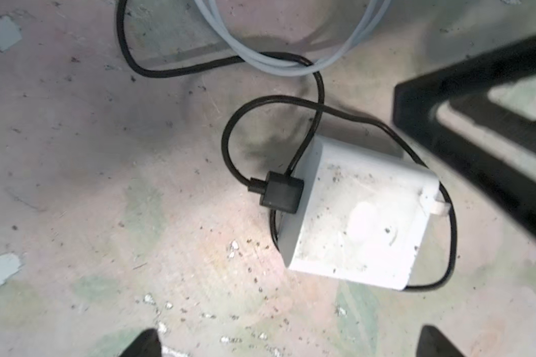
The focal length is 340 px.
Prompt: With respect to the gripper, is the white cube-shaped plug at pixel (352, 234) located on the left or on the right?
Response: right

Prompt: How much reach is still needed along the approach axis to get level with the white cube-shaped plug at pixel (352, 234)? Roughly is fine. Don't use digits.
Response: forty-six millimetres

